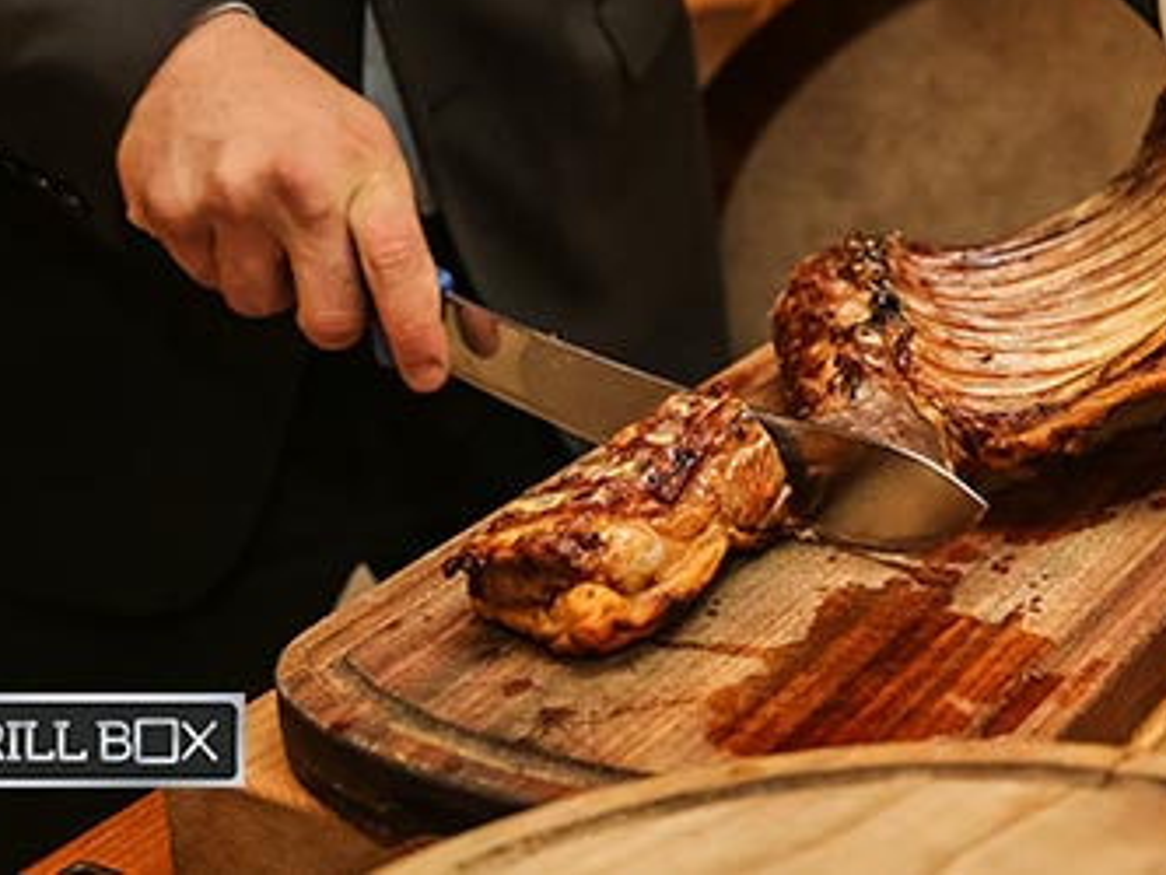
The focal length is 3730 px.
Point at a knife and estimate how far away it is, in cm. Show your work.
Pixel: (625, 397)
Edge pixels: (372, 327), (975, 523)
Apparent span = √((975 − 372)² + (523 − 327)²) = 634 px
Real span ≈ 20.8 cm
Depth = focal length × real span ÷ apparent span = 3730 × 20.8 ÷ 634 = 122.4 cm
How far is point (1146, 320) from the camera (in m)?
1.29
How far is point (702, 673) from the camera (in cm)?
115.1
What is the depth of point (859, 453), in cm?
121.4
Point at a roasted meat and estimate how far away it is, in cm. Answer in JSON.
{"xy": [1041, 313], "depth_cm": 132.4}
